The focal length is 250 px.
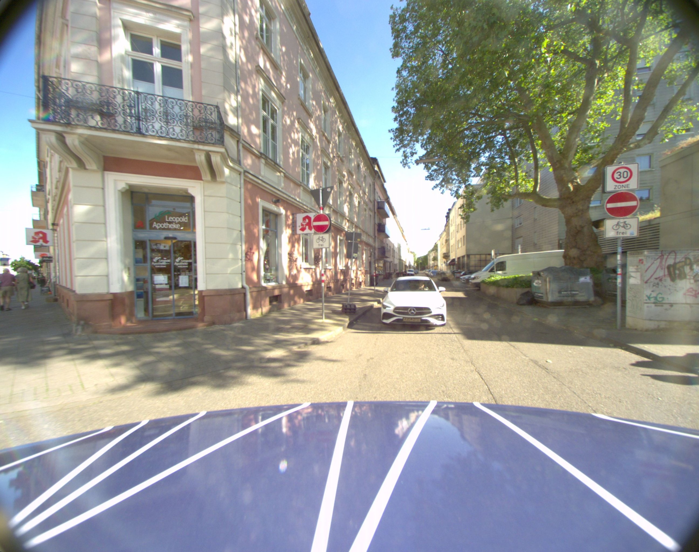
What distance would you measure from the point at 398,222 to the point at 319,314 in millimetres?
47637

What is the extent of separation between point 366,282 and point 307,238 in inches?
448

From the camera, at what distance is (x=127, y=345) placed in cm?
530

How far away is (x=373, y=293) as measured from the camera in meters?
17.9

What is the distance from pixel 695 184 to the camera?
38.5ft

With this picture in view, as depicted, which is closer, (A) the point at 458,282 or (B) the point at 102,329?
(B) the point at 102,329

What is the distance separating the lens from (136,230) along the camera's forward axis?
6373 mm

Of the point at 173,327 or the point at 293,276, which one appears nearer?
the point at 173,327

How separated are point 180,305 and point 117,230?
3597 millimetres

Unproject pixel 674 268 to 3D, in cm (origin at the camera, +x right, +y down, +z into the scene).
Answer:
(695, -22, 527)

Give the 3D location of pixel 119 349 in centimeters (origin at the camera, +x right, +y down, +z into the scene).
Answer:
(-475, 145, 504)

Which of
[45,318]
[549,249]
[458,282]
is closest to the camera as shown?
[45,318]

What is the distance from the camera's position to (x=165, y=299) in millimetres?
6720

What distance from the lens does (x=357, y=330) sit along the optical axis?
773 cm

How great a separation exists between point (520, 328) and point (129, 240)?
11501 mm

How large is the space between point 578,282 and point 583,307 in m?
0.96

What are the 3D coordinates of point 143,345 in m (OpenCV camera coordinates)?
(-4.50, 1.44, 5.31)

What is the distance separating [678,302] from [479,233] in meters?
33.3

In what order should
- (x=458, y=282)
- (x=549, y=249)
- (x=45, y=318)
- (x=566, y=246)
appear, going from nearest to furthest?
1. (x=45, y=318)
2. (x=566, y=246)
3. (x=549, y=249)
4. (x=458, y=282)

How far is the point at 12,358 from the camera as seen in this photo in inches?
183

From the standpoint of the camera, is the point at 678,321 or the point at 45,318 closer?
the point at 678,321

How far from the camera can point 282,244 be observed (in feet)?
29.9

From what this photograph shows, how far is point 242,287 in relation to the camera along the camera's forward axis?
22.6 ft
